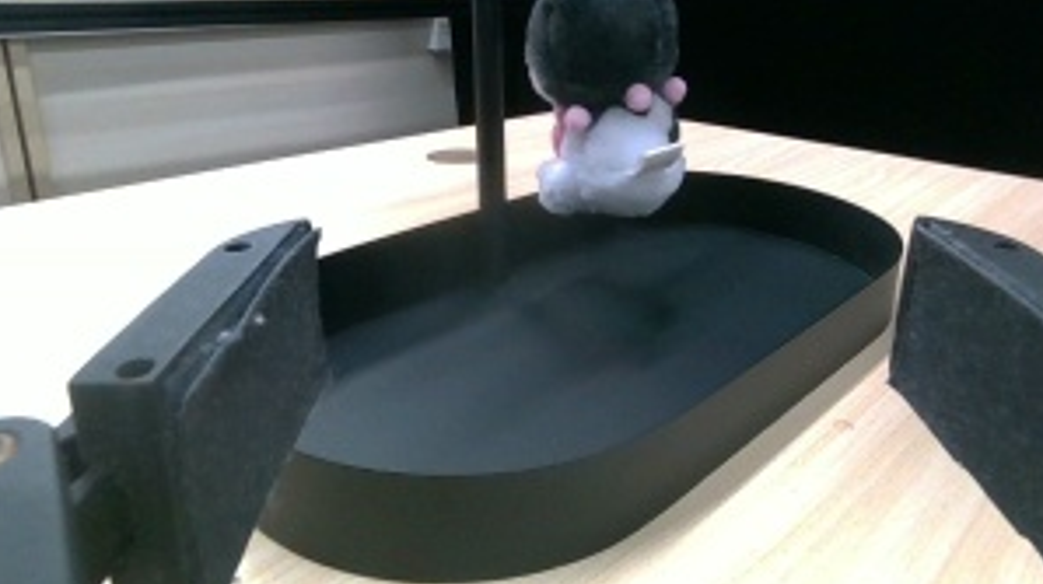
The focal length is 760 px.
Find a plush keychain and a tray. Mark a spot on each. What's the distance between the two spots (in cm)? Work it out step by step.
Plush keychain: at (603, 26), depth ≈ 28.1 cm
Tray: at (568, 354), depth ≈ 27.7 cm
Offset in the image plane ≈ 12.1 cm
Depth offset = 28.1 − 27.7 = 0.4 cm
Distance = √(offset in the image plane² + depth offset²) = √(12.1² + 0.4²) = 12.1 cm
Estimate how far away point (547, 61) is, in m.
0.29
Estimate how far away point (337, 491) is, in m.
0.17
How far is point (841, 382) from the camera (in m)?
0.26
